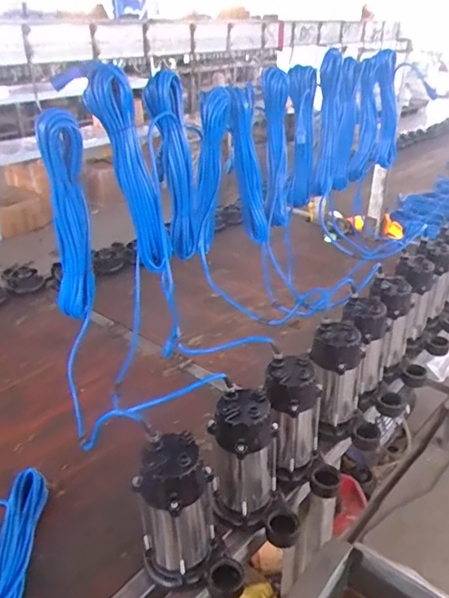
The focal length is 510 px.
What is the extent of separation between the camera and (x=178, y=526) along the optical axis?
2.407ft

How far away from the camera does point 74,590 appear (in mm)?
791

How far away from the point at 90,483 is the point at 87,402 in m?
0.25

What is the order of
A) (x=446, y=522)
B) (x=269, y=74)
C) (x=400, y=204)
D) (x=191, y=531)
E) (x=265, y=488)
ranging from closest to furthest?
1. (x=191, y=531)
2. (x=265, y=488)
3. (x=269, y=74)
4. (x=446, y=522)
5. (x=400, y=204)

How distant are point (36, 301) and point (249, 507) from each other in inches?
39.32

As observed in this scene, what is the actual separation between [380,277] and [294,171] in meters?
0.33

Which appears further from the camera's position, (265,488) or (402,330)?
(402,330)

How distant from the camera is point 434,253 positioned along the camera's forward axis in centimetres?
130.0

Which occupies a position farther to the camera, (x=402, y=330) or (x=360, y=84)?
(x=360, y=84)

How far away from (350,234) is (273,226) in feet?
2.61

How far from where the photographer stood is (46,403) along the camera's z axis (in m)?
1.13

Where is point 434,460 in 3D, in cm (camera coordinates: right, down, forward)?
(78.7, 60.6, 190.7)

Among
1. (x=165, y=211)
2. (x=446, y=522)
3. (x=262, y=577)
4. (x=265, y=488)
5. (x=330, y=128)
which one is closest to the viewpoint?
(x=265, y=488)

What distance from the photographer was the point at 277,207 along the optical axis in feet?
4.01

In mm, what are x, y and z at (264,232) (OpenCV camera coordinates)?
(95, -158, 1206)

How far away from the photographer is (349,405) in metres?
1.03

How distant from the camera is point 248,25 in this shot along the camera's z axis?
104.2cm

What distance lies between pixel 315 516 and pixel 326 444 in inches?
7.77

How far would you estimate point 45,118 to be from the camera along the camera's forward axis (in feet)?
2.41

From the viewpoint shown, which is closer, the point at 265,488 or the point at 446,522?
the point at 265,488

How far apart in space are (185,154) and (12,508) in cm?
69.0

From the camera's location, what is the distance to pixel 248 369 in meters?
1.28

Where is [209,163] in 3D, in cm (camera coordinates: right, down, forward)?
(-3.1, -27.7, 104.5)
